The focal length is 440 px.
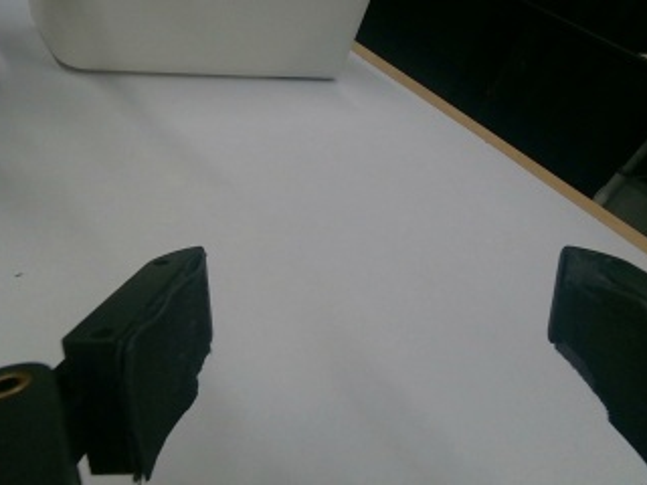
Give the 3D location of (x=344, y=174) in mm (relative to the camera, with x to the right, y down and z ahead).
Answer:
(16, -51, 331)

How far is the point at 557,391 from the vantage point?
231 mm

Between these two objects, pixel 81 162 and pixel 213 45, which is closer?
pixel 81 162

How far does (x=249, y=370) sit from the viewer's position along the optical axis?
0.613ft

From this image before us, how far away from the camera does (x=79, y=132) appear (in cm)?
27.2

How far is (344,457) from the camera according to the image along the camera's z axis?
17.1 centimetres

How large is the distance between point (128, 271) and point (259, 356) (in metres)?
0.073

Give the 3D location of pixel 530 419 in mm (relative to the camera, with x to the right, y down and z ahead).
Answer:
(103, 88, 212)

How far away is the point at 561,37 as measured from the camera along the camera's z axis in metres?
1.029

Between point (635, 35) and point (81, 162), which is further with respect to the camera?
point (635, 35)

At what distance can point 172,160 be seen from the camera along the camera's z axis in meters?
0.280

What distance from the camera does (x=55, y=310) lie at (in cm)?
18.1

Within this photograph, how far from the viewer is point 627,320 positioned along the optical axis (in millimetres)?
74

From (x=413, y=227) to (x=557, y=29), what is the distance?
101.5 cm

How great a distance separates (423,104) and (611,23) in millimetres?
1512

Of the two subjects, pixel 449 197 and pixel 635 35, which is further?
pixel 635 35

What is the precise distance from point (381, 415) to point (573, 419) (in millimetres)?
110

